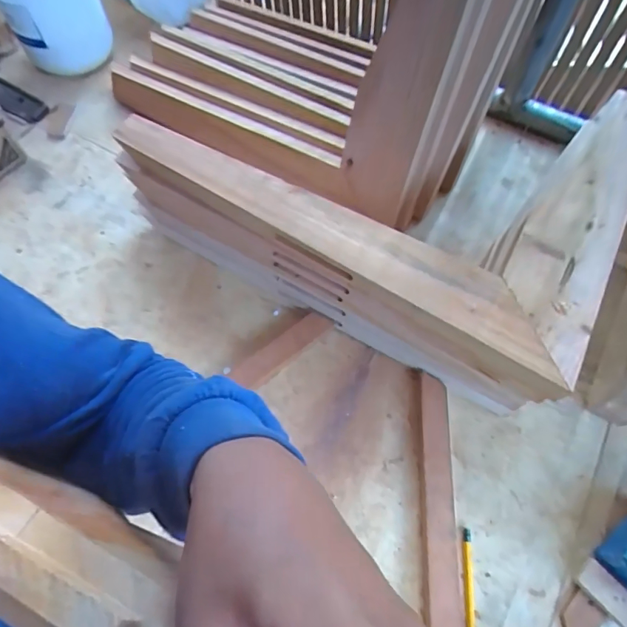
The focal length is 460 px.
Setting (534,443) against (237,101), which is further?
(237,101)

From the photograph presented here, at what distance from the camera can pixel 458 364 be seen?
1.657ft

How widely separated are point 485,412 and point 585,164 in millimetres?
317

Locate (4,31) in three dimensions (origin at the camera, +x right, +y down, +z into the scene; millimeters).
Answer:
(-495, -453, 736)

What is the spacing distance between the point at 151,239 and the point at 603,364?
64.1 cm

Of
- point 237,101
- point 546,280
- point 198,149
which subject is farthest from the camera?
point 237,101

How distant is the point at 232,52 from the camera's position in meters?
0.73

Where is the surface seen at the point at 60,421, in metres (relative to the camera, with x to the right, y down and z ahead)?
(-0.136, 0.058, 0.246)

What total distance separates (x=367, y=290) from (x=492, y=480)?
0.898ft

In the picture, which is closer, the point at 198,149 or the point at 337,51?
the point at 198,149

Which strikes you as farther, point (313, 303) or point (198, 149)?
point (313, 303)

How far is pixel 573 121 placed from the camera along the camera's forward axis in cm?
72.6

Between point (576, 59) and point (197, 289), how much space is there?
0.69m

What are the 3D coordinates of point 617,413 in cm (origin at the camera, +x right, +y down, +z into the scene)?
(37.3, 12.3, 56.3)

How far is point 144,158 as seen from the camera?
52.3cm

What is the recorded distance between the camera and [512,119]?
77.1 centimetres

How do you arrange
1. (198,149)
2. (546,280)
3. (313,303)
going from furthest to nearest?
(313,303)
(198,149)
(546,280)

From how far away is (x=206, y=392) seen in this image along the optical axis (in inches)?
9.01

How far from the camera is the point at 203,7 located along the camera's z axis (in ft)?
2.47

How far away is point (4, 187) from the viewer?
0.68 metres

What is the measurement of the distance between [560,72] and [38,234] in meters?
0.86

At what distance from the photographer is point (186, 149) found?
20.51 inches

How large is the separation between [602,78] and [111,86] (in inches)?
30.79
